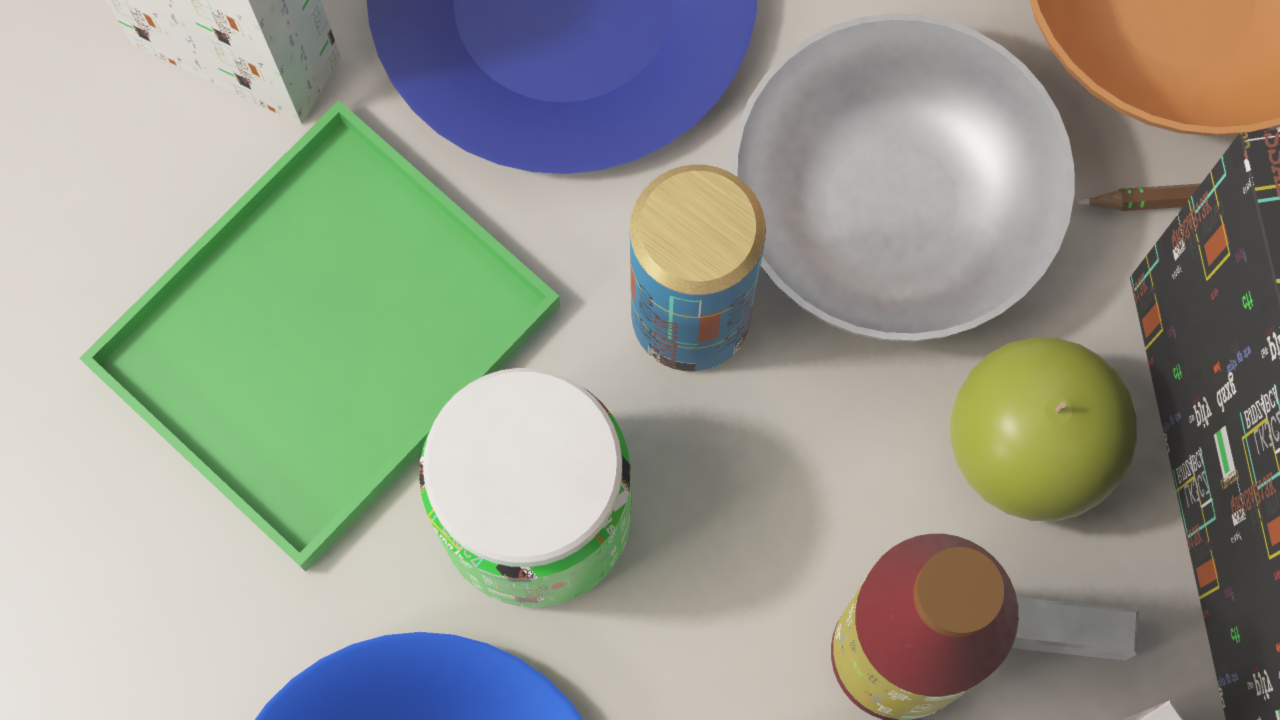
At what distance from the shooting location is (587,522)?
0.857 metres

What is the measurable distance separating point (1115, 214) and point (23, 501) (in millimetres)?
501

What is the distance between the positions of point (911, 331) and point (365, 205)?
0.823ft

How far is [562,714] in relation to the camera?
93.2 centimetres

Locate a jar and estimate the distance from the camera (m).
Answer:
[528,486], 0.861 m

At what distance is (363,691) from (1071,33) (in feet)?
1.412

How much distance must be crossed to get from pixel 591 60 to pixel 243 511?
0.258 meters

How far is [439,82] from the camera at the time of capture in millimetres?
1006

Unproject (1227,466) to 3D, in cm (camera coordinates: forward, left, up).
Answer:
(88.9, -23.5, -4.3)

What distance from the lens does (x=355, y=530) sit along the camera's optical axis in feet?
3.177

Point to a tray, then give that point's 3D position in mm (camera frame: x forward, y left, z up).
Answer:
(320,333), at (987, 142, 12)

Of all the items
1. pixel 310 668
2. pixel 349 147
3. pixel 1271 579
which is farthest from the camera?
pixel 349 147

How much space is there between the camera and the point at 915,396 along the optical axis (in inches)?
38.69

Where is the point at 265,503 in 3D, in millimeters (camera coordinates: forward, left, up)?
(968, 163, -62)

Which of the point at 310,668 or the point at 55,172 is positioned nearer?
the point at 310,668

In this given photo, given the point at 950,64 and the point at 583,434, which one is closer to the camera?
the point at 583,434

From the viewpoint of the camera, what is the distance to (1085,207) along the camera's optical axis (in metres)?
1.004

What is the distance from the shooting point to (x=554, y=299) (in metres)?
0.976

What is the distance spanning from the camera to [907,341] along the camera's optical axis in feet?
3.123
